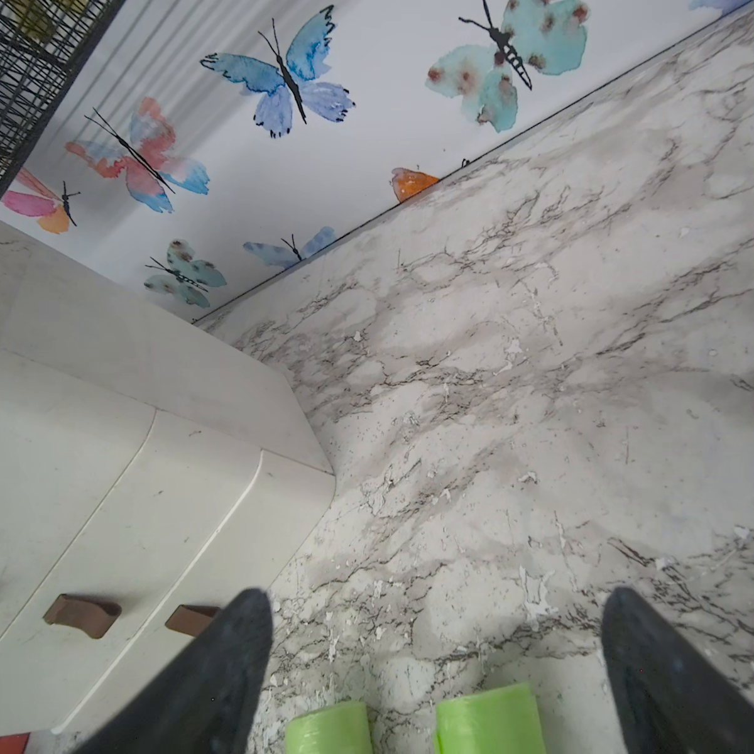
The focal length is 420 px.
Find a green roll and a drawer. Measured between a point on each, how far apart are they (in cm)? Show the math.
Green roll: at (486, 724), depth ≈ 19.4 cm
Drawer: at (192, 469), depth ≈ 27.8 cm
Offset across the image ≈ 20.3 cm
Depth offset = 27.8 - 19.4 = 8.4 cm
Total distance = √(offset across the image² + depth offset²) = √(20.3² + 8.4²) = 22.0 cm
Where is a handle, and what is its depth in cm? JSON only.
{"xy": [83, 614], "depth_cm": 27.7}
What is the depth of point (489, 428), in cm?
30.1
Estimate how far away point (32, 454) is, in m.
0.23
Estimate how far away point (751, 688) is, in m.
0.18
